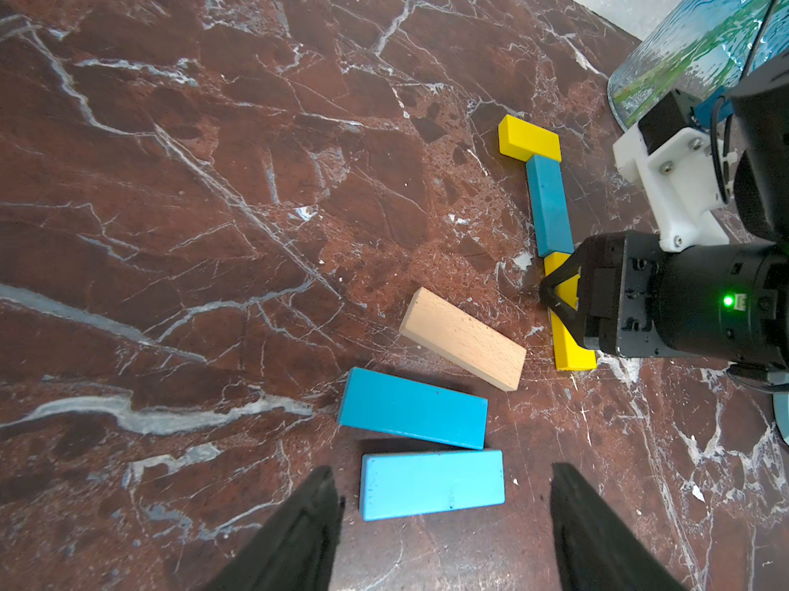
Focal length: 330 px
> What about the darker blue block located at (413, 409), within 2 inches of the jaw tips?
no
> Fingertips: closer than 6 inches to the light-blue block located at (431, 484)?
yes
> sideways and vertical correction to aim the gripper at the yellow head block located at (529, 136)?
3.2 inches to the right and 2.8 inches up
> How far left or right of the fingertips is the giraffe located at (547, 205)?
3.7 inches to the right
> Sideways distance, fingertips to the tan block located at (464, 338)?
0.6 inches to the right
